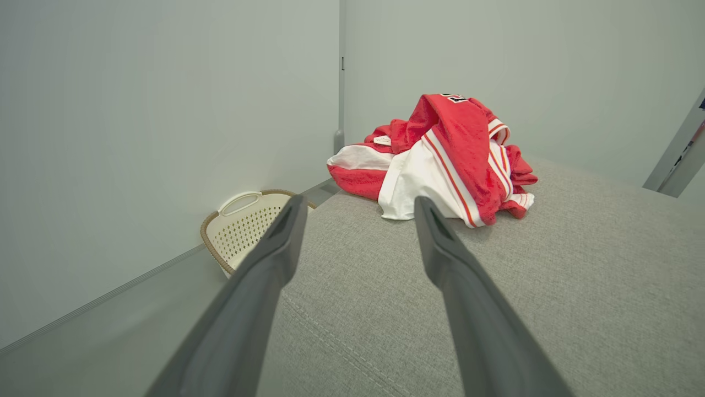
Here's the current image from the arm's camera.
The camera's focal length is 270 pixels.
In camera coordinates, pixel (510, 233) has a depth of 28.9 cm.
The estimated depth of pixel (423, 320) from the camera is 21.9 cm.
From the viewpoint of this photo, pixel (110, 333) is 49.7 cm away.
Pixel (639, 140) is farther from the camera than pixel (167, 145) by 9.6 cm.
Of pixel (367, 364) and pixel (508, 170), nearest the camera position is pixel (367, 364).
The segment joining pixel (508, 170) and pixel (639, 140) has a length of 58.6 cm.
